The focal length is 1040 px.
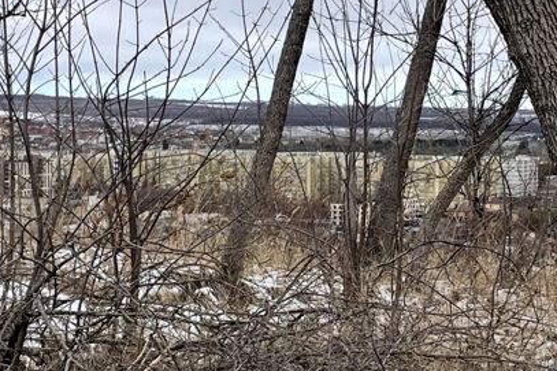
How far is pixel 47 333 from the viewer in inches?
194

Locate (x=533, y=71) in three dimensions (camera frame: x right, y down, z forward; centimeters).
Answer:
(87, -39, 350)

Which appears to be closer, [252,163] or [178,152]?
[178,152]

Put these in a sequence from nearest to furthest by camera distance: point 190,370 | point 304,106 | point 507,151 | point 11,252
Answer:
point 190,370 < point 11,252 < point 304,106 < point 507,151

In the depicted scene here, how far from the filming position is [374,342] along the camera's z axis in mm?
4049

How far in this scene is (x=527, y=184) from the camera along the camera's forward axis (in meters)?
8.60

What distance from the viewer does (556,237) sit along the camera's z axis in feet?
25.9

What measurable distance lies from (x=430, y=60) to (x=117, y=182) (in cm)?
455

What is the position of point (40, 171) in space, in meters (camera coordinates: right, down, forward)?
(-1.13, -0.07, 5.20)

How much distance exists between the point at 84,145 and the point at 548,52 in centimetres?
257

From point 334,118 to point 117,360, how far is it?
2.43 m

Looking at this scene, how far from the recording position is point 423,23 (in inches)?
347

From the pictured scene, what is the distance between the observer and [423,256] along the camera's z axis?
19.5 ft

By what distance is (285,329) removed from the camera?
482 cm

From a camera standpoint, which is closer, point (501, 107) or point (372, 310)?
point (372, 310)

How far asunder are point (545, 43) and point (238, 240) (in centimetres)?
264

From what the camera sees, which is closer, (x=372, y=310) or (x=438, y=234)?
(x=372, y=310)

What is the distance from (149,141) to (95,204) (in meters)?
0.41

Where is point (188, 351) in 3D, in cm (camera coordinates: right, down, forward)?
(-38, 70, 457)

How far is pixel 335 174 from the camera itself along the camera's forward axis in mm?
6964

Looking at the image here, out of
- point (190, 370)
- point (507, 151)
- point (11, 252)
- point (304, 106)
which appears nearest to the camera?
point (190, 370)

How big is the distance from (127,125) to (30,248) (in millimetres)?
739

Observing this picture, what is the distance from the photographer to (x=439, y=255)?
23.8 feet
